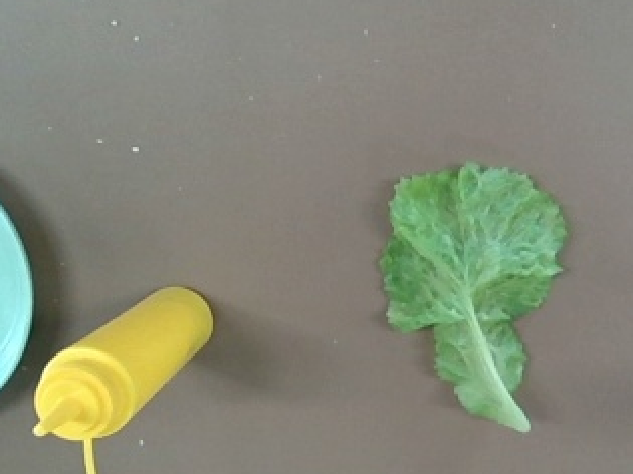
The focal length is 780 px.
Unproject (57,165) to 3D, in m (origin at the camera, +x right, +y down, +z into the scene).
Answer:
(-0.164, -0.045, 0.532)

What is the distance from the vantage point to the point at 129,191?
0.527 metres

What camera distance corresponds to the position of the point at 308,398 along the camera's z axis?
0.533 meters

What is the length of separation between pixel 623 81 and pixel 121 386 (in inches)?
13.16

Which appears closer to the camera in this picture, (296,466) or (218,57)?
(218,57)

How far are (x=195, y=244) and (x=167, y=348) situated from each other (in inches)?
3.72

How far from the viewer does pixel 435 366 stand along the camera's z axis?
1.685 feet

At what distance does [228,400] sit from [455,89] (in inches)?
10.18

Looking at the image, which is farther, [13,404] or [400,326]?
[13,404]

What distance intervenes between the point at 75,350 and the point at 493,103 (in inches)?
10.85

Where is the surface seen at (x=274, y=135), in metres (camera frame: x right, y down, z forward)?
(-0.025, -0.064, 0.503)

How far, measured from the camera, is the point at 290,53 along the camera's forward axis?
0.492 m

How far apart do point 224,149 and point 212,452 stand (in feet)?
0.692

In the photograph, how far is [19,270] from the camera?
0.532m

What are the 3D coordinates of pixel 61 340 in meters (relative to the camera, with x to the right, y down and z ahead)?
(-0.170, 0.071, 0.557)

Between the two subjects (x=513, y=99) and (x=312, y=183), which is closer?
(x=513, y=99)

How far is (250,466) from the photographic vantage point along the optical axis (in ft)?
1.807

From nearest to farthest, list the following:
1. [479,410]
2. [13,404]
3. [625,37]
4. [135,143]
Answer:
[625,37]
[479,410]
[135,143]
[13,404]

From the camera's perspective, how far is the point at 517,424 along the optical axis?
1.552 ft

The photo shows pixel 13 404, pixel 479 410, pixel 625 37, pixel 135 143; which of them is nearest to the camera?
pixel 625 37

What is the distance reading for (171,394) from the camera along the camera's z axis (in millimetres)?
550

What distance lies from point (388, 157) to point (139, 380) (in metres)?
0.200

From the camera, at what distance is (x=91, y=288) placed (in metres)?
0.545
